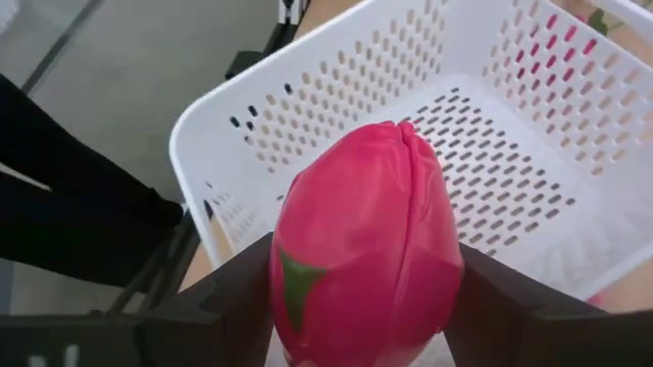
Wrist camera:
Please compute the straight-line distance between the point at (463,68) and the red strawberry at (363,245). Give it in cm. Roughly is fine.
17
Please compute the straight-line distance between the white tub at (531,194) and the point at (242,37). Give it in cm. Roughly is fine.
154
Please compute the straight-line distance between the point at (176,51) and the point at (443,206). Give it in cm. Roughly is fine.
174
Please compute the straight-line distance between the point at (470,198) and the point at (369,261). Give it in cm. Roughly is fine.
15
